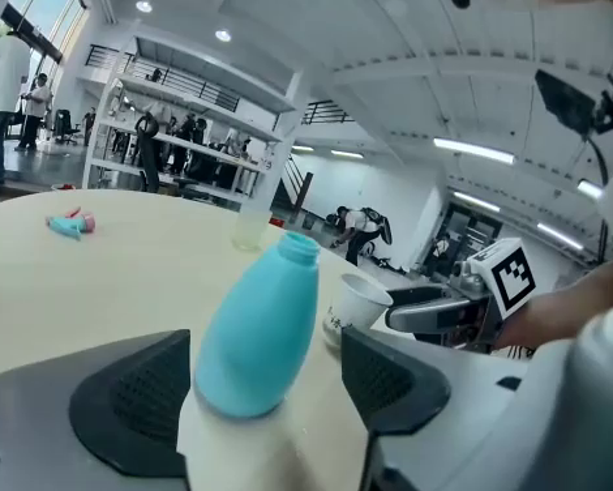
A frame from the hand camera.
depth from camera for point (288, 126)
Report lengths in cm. 233.4 cm
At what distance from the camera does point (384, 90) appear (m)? 2.548 m
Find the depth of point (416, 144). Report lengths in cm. 358.2 cm
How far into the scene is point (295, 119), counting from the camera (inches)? 91.0 in
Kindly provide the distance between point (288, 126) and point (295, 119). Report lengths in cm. 12.3 cm
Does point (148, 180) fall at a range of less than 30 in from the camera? Nope
